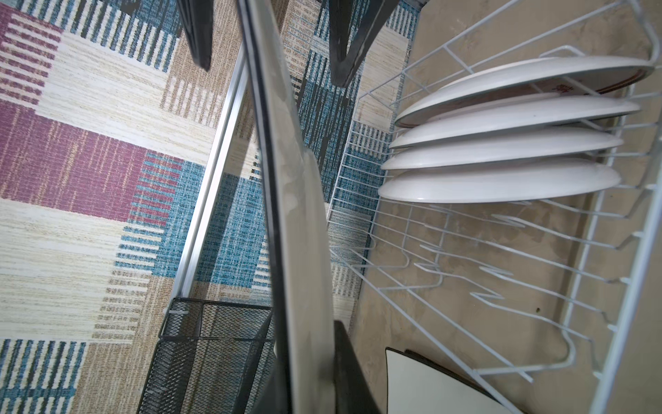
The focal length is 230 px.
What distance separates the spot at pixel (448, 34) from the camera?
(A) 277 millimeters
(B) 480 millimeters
B
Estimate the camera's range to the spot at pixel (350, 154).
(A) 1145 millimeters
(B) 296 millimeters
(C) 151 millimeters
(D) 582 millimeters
D
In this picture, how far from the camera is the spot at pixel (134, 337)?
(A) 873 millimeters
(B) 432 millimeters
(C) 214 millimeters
B
